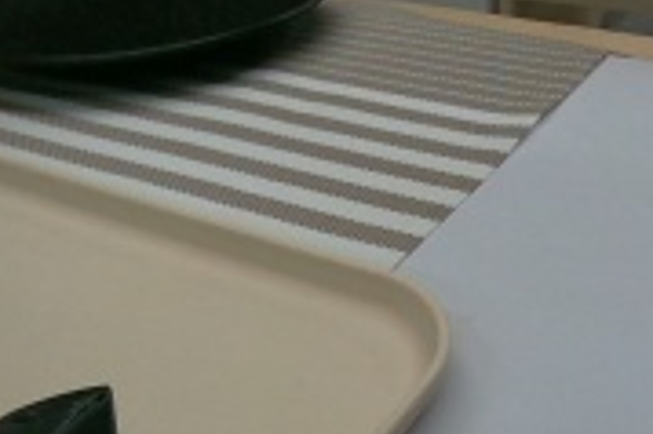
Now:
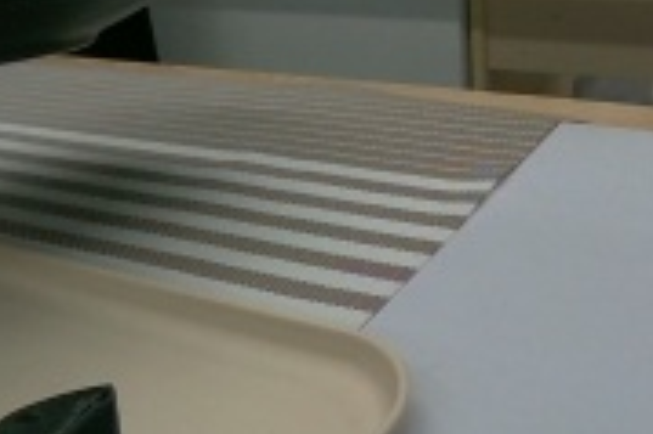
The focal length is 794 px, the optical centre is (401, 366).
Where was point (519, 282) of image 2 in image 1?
[565, 228]
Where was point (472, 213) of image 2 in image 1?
[513, 149]
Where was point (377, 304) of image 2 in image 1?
[411, 243]
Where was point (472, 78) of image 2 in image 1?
[498, 6]
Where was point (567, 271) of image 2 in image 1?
[616, 219]
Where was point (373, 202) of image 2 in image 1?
[407, 132]
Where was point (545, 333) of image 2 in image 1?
[593, 286]
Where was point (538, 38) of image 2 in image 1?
out of view
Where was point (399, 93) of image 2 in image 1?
[433, 15]
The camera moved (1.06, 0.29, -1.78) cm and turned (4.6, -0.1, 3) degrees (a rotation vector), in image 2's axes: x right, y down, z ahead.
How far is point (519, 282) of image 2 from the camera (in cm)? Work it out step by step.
In image 1: (565, 228)
Lens distortion: small
Without the rotation = (565, 228) rotated by (-4.6, 0.1, -3) degrees = (559, 285)
Shift in x = 559 - 519 = 40 px
Pixels from centre = 559 - 401 = 158 px
Depth = (focal length * move right - pixels from centre * move ahead) / shift = (794 * 1.06 - 158 * (-1.78)) / 40 = (841.64 - (-281.24)) / 40 = 1122.88 / 40 = 28.1 cm
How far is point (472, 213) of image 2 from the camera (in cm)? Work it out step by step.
In image 1: (513, 149)
Lens distortion: small
Without the rotation = (513, 149) rotated by (-4.6, 0.1, -3) degrees = (503, 211)
Shift in x = 503 - 472 = 31 px
Pixels from centre = 503 - 401 = 102 px
Depth = (focal length * move right - pixels from centre * move ahead) / shift = (794 * 1.06 - 102 * (-1.78)) / 31 = (841.64 - (-181.56)) / 31 = 1023.2 / 31 = 33.0 cm
